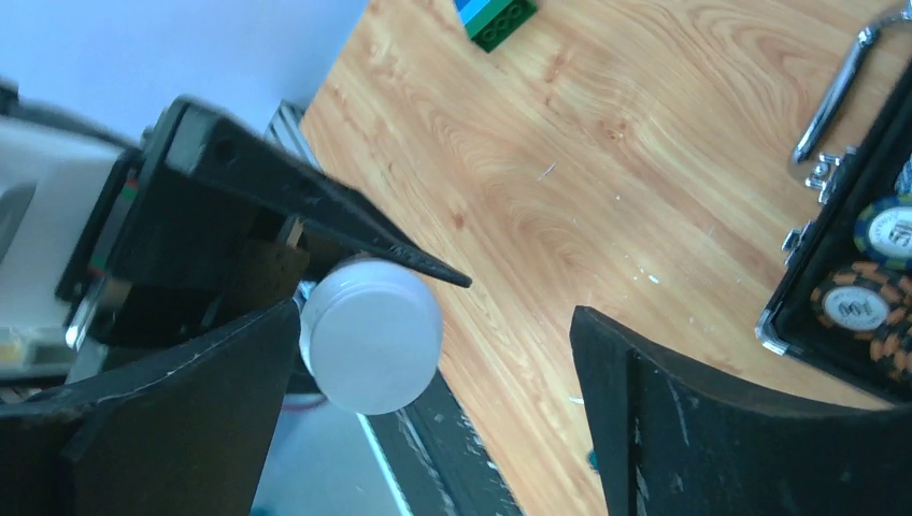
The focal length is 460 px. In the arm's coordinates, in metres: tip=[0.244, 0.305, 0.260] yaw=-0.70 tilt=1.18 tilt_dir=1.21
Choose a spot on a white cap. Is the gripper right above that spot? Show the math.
White cap: pixel (371, 321)
Going straight down, the gripper lands at: (432, 311)
Offset right in the image: about -0.009 m
Offset up in the image: about -0.004 m
Image right, in the arm's axes = (cos(yaw), sin(yaw)) = (cos(-0.70), sin(-0.70)) = (0.765, -0.644)
Image up, in the arm's axes = (-sin(yaw), cos(yaw)) = (0.644, 0.765)
Move = offset right * image right + offset up * image up = -0.009 * (0.765, -0.644) + (-0.004) * (0.644, 0.765) = (-0.009, 0.003) m
New position = tip + move = (0.244, 0.305) + (-0.009, 0.003) = (0.235, 0.308) m
Length of the move = sqrt((-0.009)^2 + 0.003^2) = 0.009 m
Lined up (within 0.02 m)? 0.009 < 0.02, so yes
